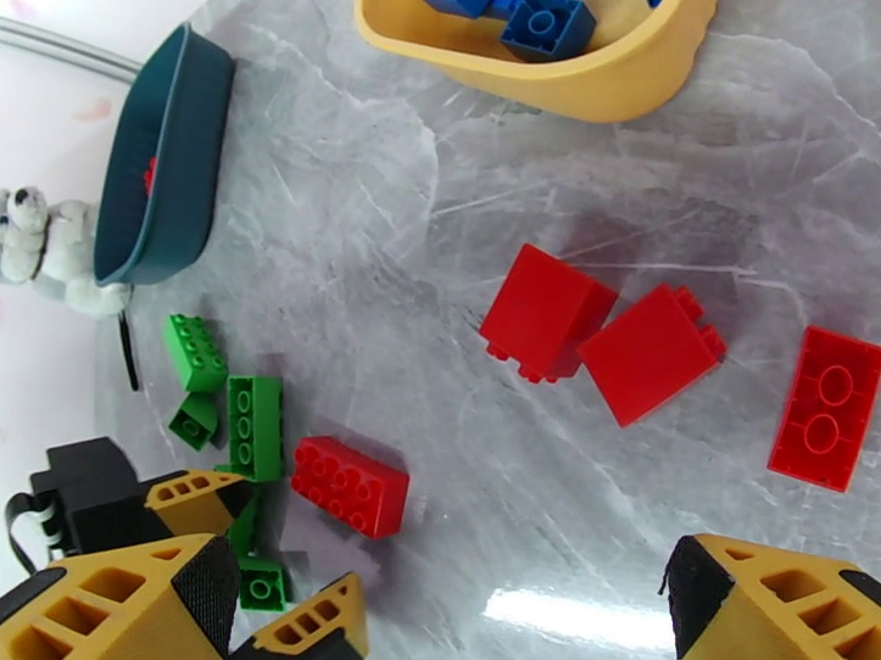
Query: Out of reach or not: with a 20 centimetres straight-line reach from the fingertips, is the yellow tray at (636,66) out of reach? Yes or no?
Result: No.
Query: Along the horizontal axis of the image, is the yellow tray at (636,66) left or right of the red lego at (838,369)?
Result: Left.
Query: would the blue lego at (551,27) travel farther from the camera or closer to it on its way to the red lego at (838,369)?
Result: Closer.
Query: Relative to the gripper, is the blue lego at (551,27) positioned on the left or the right in this image?
Result: Right.
Query: Tell me whether the red lego at (838,369) needs to go down or up in the image to reach the yellow tray at (636,66).
Result: Up.
Query: Answer down or up: on screen, which way is the red lego at (838,369) from the blue lego at (551,27)?
Result: Down.
